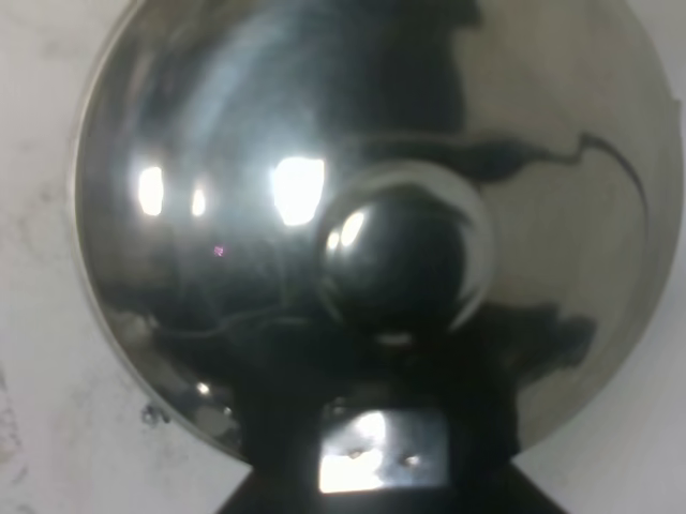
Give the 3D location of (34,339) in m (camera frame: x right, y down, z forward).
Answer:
(-0.106, 0.028, 0.224)

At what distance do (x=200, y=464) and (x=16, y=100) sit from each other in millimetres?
148

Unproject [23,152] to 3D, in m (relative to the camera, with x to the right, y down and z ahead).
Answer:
(-0.099, -0.032, 0.203)

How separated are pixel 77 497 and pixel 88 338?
0.07m

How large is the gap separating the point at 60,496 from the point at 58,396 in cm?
4.2

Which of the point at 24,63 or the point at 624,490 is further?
the point at 624,490

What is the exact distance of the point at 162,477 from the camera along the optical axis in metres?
0.26

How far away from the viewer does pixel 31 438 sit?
0.24 meters

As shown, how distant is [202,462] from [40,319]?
0.273ft

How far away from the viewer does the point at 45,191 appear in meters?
0.21

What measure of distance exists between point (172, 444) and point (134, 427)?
0.053ft

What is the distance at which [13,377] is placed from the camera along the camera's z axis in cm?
22.7

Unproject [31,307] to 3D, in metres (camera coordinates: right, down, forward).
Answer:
(-0.105, 0.017, 0.220)

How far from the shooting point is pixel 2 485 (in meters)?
0.24

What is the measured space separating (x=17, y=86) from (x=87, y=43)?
2.4 centimetres

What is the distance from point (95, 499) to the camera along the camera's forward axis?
0.25 metres

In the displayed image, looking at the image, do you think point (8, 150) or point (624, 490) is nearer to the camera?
point (8, 150)

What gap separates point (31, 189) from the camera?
8.14 inches

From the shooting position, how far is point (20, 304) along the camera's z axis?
0.22 m

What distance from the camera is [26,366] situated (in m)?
0.23
